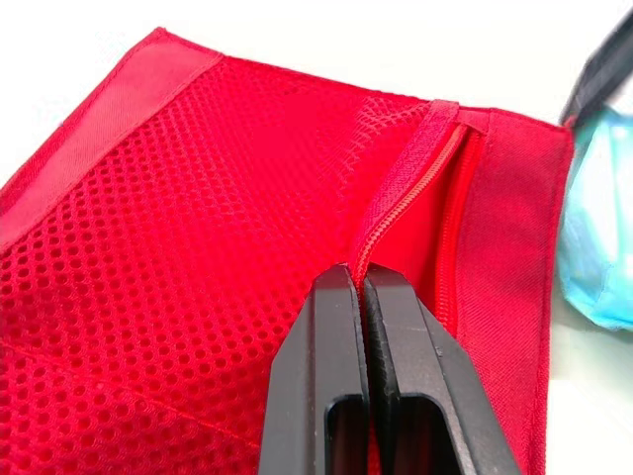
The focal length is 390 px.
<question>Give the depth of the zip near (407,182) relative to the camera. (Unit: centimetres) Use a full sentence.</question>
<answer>The picture puts the zip near (407,182) at a depth of 10.8cm.</answer>
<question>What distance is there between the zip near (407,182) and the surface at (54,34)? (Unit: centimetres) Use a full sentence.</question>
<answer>The vector from the zip near (407,182) to the surface at (54,34) has a length of 19.2cm.</answer>
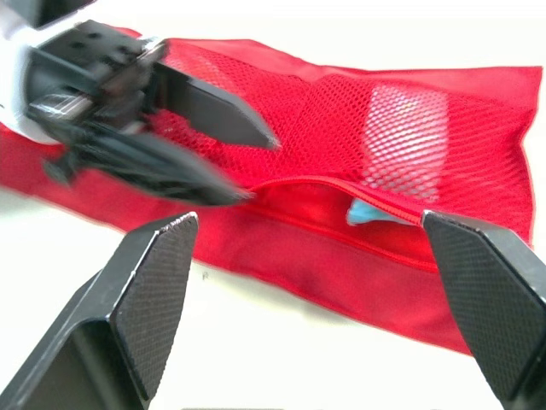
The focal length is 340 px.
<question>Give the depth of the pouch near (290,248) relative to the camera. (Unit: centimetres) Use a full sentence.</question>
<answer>The picture puts the pouch near (290,248) at a depth of 17.4cm.</answer>
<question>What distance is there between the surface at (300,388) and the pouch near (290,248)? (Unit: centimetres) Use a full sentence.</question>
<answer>The vector from the surface at (300,388) to the pouch near (290,248) has a length of 6.5cm.</answer>
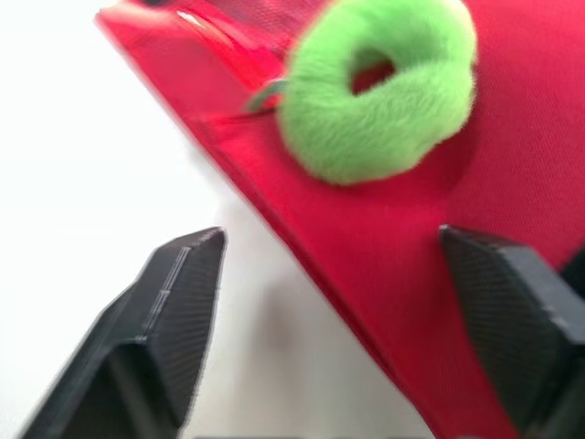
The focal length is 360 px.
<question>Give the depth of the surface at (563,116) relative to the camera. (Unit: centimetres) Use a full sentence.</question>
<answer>The picture puts the surface at (563,116) at a depth of 9.8cm.</answer>
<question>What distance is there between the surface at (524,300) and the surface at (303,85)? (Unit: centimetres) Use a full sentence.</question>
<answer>The vector from the surface at (524,300) to the surface at (303,85) has a length of 7.7cm.</answer>
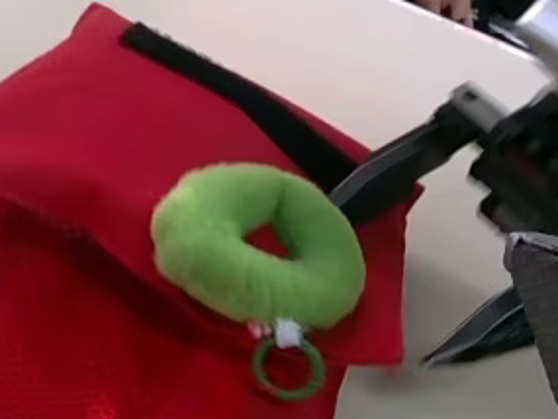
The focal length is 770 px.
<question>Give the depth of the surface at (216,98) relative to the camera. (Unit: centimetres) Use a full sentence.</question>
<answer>The picture puts the surface at (216,98) at a depth of 33.4cm.</answer>
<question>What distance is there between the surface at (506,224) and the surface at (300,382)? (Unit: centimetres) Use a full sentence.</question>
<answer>The vector from the surface at (506,224) to the surface at (300,382) has a length of 11.3cm.</answer>
